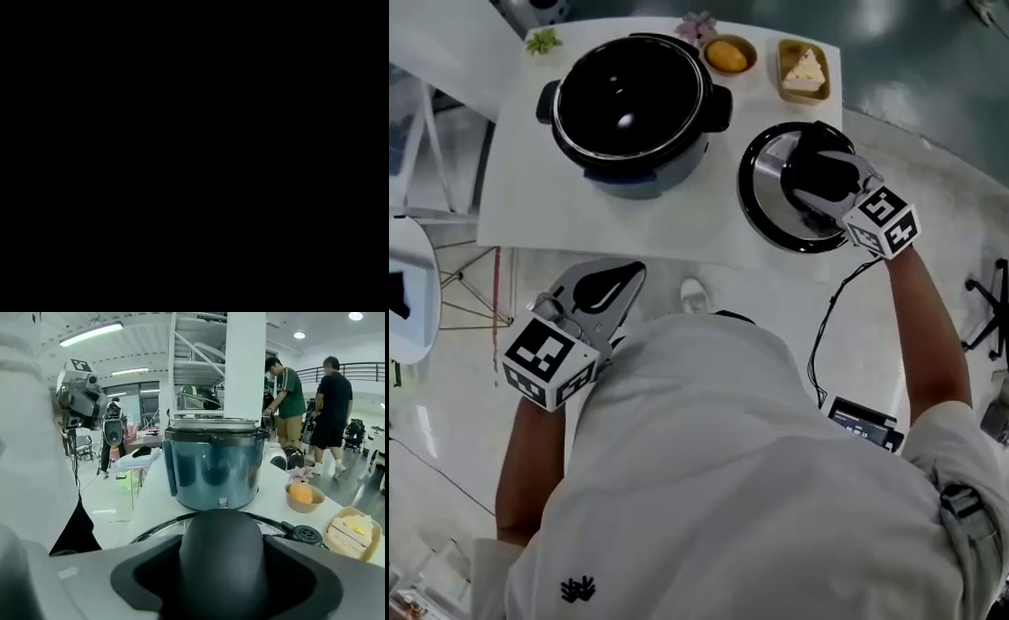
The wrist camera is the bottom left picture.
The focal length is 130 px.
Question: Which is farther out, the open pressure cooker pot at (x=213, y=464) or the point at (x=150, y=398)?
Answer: point at (x=150, y=398)

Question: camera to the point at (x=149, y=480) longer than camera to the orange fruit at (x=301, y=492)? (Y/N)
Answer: Y

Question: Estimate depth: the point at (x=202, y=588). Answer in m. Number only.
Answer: 0.063

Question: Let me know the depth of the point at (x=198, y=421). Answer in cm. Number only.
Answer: 24.2

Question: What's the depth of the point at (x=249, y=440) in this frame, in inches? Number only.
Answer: 7.8

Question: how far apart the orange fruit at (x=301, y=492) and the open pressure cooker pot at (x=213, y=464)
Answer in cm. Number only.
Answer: 25.2

